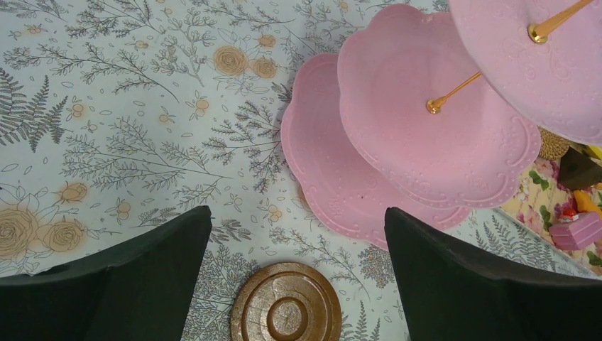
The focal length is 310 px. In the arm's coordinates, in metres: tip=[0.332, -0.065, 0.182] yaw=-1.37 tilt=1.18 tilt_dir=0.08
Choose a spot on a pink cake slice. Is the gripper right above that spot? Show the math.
Pink cake slice: at (573, 234)
Going straight down, the gripper lands at: (252, 239)
Gap right in the picture ≈ 0.414 m
Gap up in the picture ≈ 0.014 m
Picture right, in the arm's axes = (cos(yaw), sin(yaw)) = (cos(-1.37), sin(-1.37)) = (0.199, -0.980)
Picture up, in the arm's axes = (-sin(yaw), cos(yaw)) = (0.980, 0.199)
Move = gap right × picture right + gap up × picture up = 0.414 × (0.199, -0.980) + 0.014 × (0.980, 0.199) = (0.096, -0.403) m
Goal = tip + move = (0.332, -0.065) + (0.096, -0.403) = (0.428, -0.468) m
Length of the move = √(0.096² + (-0.403)²) = 0.414 m
Lined up (within 0.02 m)? 0.414 ≥ 0.02, so no
